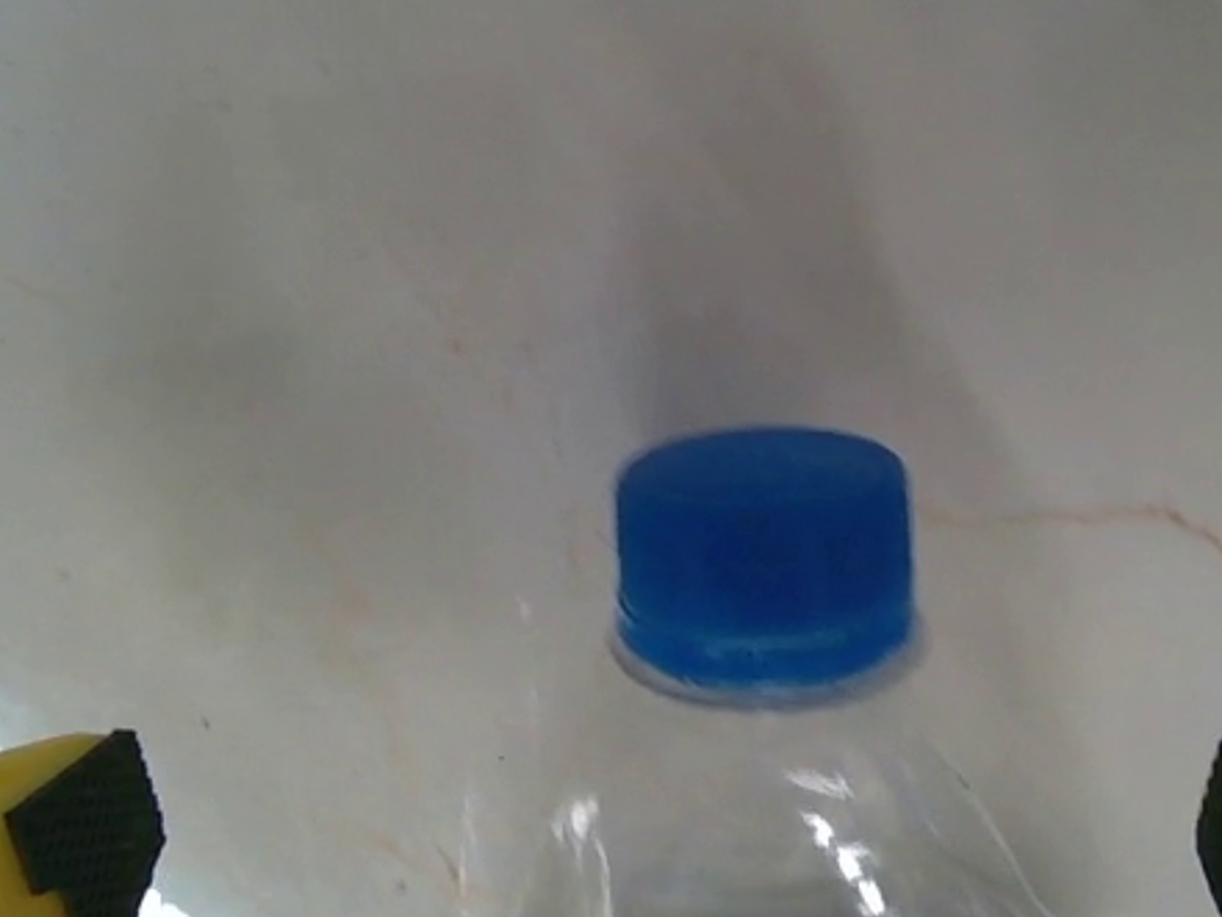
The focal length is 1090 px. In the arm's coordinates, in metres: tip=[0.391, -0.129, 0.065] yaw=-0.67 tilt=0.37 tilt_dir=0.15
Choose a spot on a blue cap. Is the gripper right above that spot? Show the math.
Blue cap: pixel (768, 533)
Going straight down, the gripper lands at: (572, 591)
Error right in the picture ≈ 0.011 m
Error up in the picture ≈ 0.019 m
Picture right, in the arm's axes = (cos(yaw), sin(yaw)) = (cos(-0.67), sin(-0.67)) = (0.784, -0.621)
Picture up, in the arm's axes = (-sin(yaw), cos(yaw)) = (0.621, 0.784)
Move = error right * picture right + error up * picture up = 0.011 * (0.784, -0.621) + 0.019 * (0.621, 0.784) = (0.020, 0.008) m
Target = tip + move = (0.391, -0.129) + (0.020, 0.008) = (0.411, -0.121) m
Distance to move = sqrt(0.020^2 + 0.008^2) = 0.022 m
Lined up (within 0.02 m)? 0.022 >= 0.02, so no
